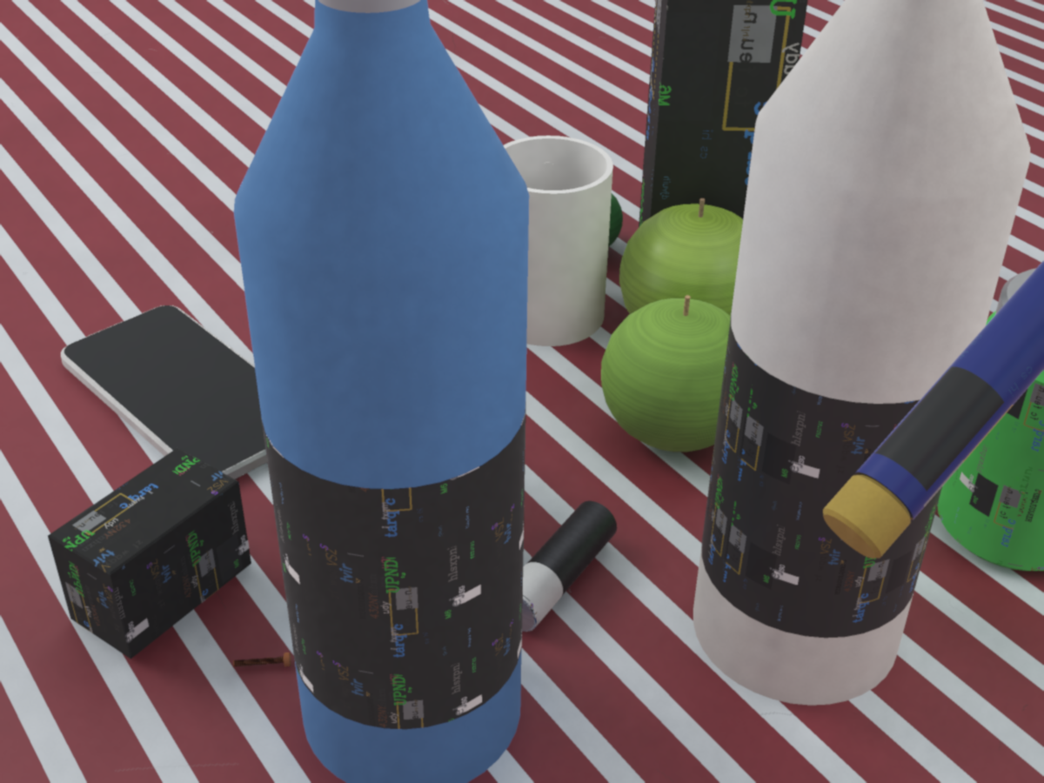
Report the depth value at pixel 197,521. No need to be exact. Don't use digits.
fifty-six centimetres
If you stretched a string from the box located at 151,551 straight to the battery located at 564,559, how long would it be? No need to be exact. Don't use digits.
seventeen centimetres
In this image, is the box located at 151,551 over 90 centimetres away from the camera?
no
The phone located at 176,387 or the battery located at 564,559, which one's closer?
the battery
